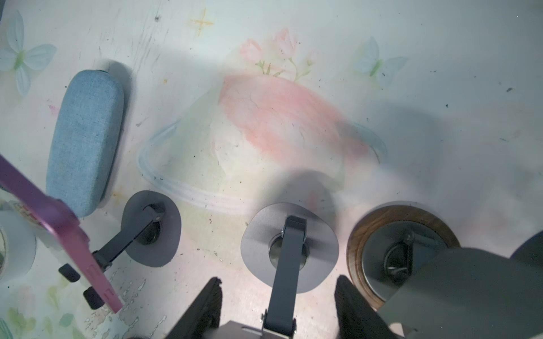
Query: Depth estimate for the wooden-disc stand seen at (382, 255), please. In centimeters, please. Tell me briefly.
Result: Maybe 17.5 cm.
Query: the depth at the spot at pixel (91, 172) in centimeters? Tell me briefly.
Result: About 21.0 cm.
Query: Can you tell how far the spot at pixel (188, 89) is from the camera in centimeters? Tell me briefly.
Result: Depth: 22.1 cm.
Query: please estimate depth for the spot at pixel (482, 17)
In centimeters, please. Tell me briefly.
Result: Roughly 16.6 cm.
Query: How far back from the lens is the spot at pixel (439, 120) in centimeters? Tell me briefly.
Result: Maybe 17.2 cm.
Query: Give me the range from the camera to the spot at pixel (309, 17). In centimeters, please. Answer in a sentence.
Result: The depth is 19.5 cm.
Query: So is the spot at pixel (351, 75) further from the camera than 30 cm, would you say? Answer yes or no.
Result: No
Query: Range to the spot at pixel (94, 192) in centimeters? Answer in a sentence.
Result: The depth is 21.3 cm.
